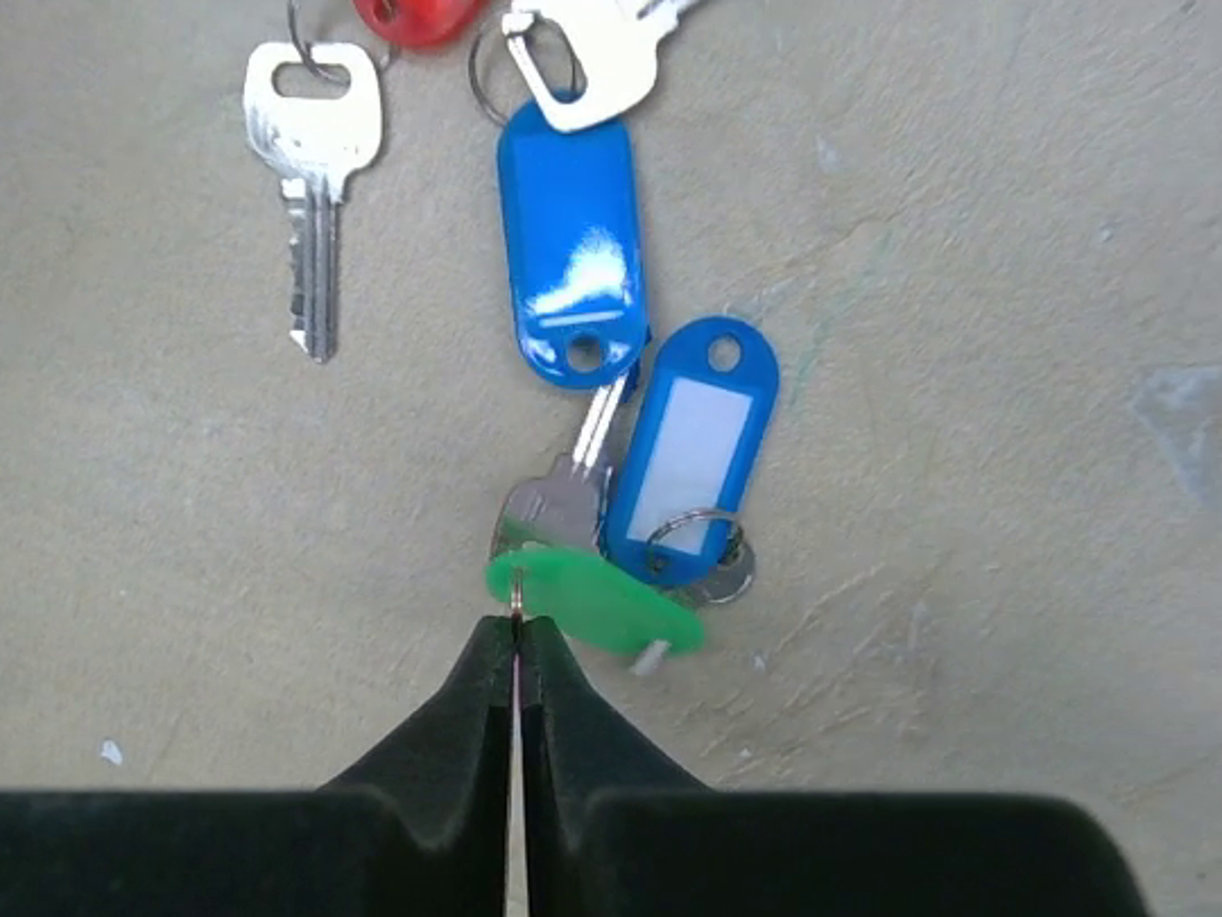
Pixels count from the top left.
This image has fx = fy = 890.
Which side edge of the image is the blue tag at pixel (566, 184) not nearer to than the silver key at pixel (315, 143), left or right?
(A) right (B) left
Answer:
B
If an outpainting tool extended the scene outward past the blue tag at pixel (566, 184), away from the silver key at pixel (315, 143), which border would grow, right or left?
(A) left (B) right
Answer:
B
